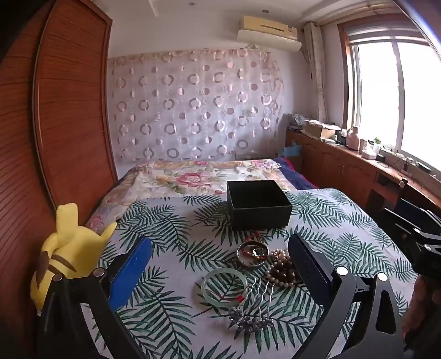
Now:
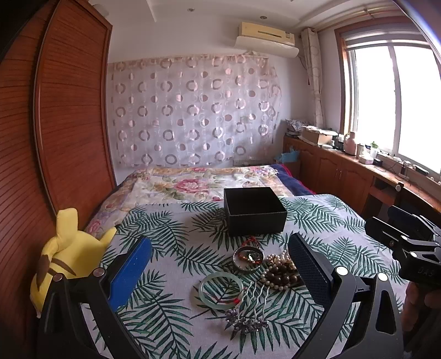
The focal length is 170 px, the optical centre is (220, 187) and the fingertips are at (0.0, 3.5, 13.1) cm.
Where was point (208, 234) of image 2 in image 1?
[211, 228]
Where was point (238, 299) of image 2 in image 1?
[242, 296]
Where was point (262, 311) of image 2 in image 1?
[267, 309]
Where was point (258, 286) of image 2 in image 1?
[263, 283]
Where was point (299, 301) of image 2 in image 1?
[305, 299]
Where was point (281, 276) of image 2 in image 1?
[286, 272]
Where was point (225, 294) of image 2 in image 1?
[228, 291]
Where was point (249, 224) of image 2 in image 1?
[253, 218]
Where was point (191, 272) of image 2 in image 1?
[194, 269]
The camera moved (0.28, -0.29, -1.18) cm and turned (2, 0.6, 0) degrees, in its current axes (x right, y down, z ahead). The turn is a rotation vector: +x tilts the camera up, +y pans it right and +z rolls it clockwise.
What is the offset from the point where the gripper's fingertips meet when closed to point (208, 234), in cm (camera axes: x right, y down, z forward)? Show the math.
In image 1: (211, 228)
Lens distortion: small
Corrected for the turn = (211, 228) rotated by (-2, -0.6, 0) degrees = (209, 234)
Shift in x = 209 - 208 = 1 px, too small to triangulate
Estimated depth ≈ 36.7 cm
Right of the camera ≈ -2.6 cm
Down from the camera ≈ 10.3 cm
From the fingertips = (right, down, depth) - fingertips = (-2.6, 10.3, 36.7) - (0.0, 3.5, 13.1) = (-2.6, 6.8, 23.6) cm
If I closed now, would that point be between the fingertips? no
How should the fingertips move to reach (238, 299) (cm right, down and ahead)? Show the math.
In image 1: (242, 296)
Lens distortion: too large to triangulate
Estimated depth ≈ 21.3 cm
Right of the camera ≈ 2.7 cm
Down from the camera ≈ 16.6 cm
From the fingertips = (right, down, depth) - fingertips = (2.7, 16.6, 21.3) - (0.0, 3.5, 13.1) = (2.7, 13.1, 8.2) cm
If I closed now, would that point be between the fingertips? no
